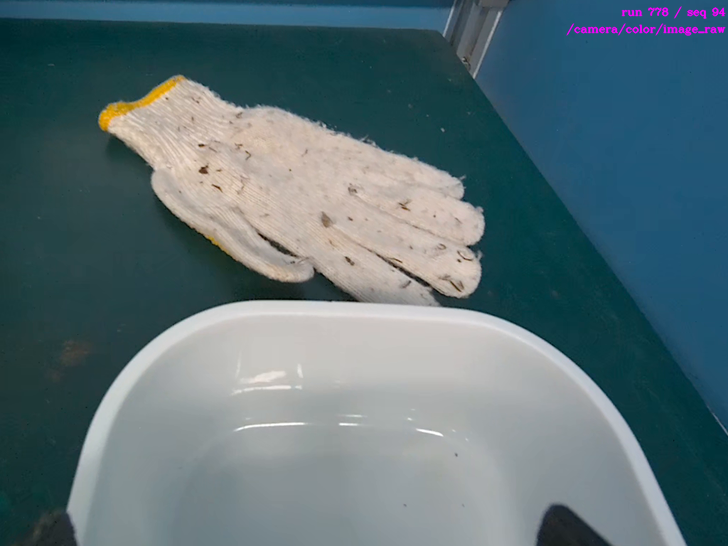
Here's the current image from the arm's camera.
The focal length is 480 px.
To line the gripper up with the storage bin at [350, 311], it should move 1.8 centimetres right and 0.0 centimetres up.
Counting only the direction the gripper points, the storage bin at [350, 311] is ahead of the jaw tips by 8.3 centimetres.
